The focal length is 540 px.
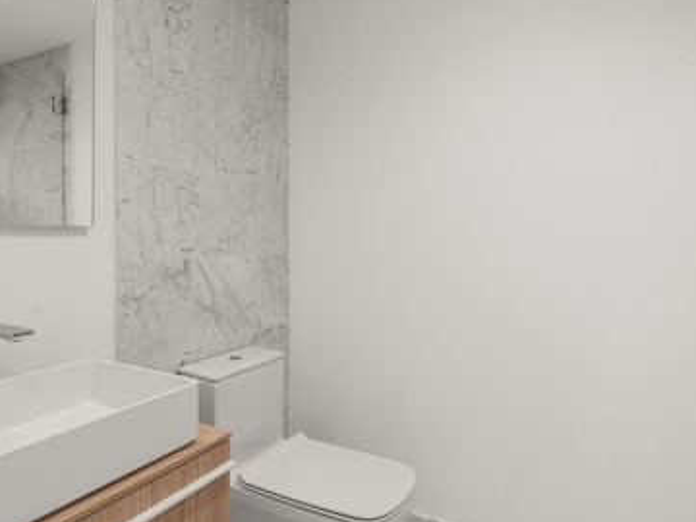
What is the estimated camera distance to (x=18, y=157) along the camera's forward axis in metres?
1.32

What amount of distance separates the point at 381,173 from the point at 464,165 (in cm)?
34

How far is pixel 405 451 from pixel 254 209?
1161 millimetres

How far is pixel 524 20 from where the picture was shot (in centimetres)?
195

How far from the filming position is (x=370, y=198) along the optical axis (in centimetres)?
225

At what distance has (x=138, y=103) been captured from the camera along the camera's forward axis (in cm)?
164

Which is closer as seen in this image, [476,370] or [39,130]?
[39,130]

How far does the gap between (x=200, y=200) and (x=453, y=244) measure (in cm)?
97

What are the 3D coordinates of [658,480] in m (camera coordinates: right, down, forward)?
(0.97, 0.69, 1.84)

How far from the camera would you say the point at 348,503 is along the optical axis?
1.62 meters

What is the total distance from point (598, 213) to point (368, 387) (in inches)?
43.0

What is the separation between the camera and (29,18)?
1.35 meters

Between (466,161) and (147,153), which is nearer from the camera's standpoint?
(147,153)

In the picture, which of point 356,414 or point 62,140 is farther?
point 356,414

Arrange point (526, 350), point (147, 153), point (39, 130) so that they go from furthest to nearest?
point (526, 350)
point (147, 153)
point (39, 130)

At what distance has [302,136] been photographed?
2395mm

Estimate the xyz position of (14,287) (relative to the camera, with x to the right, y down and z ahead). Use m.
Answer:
(-0.88, 0.07, 1.32)

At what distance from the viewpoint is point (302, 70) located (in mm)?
2386

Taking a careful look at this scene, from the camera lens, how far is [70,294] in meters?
1.46

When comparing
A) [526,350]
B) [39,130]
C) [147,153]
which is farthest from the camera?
[526,350]

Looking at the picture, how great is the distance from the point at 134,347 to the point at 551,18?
70.7 inches

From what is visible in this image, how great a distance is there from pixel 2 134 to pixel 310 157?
51.6 inches

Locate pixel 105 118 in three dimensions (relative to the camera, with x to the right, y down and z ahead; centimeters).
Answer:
(-74, -43, 154)
